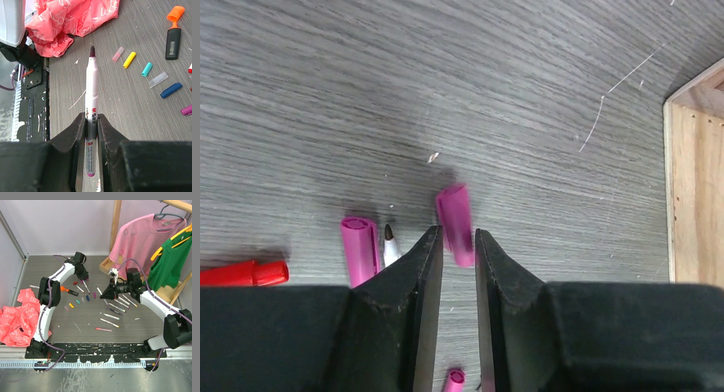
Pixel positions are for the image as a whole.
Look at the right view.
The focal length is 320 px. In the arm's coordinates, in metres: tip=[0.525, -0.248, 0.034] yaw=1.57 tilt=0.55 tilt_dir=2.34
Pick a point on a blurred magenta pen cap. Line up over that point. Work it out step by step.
Blurred magenta pen cap: pixel (455, 216)
Spot straight below the gripper: (457, 233)
Error right in the picture ~ -0.001 m
Error up in the picture ~ 0.009 m
Picture right, in the arm's axes = (cos(yaw), sin(yaw)) = (cos(1.57), sin(1.57)) = (0.001, 1.000)
Picture up, in the arm's axes = (-sin(yaw), cos(yaw)) = (-1.000, 0.001)
Move = error right * picture right + error up * picture up = -0.001 * (0.001, 1.000) + 0.009 * (-1.000, 0.001) = (-0.009, -0.001) m
Target = tip + move = (0.525, -0.248) + (-0.009, -0.001) = (0.516, -0.249) m
Length of the move = sqrt((-0.009)**2 + (-0.001)**2) = 0.009 m
Lined up before the move (within 0.02 m)? 0.009 < 0.02, so yes
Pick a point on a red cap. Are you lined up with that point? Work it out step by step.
Red cap: pixel (241, 272)
Spot straight below the gripper: (457, 233)
Error right in the picture ~ -0.087 m
Error up in the picture ~ 0.003 m
Picture right, in the arm's axes = (cos(yaw), sin(yaw)) = (cos(1.57), sin(1.57)) = (0.001, 1.000)
Picture up, in the arm's axes = (-sin(yaw), cos(yaw)) = (-1.000, 0.001)
Move = error right * picture right + error up * picture up = -0.087 * (0.001, 1.000) + 0.003 * (-1.000, 0.001) = (-0.003, -0.087) m
Target = tip + move = (0.525, -0.248) + (-0.003, -0.087) = (0.522, -0.335) m
Length of the move = sqrt((-0.003)**2 + (-0.087)**2) = 0.087 m
Lined up (within 0.02 m)? 0.087 >= 0.02, so no
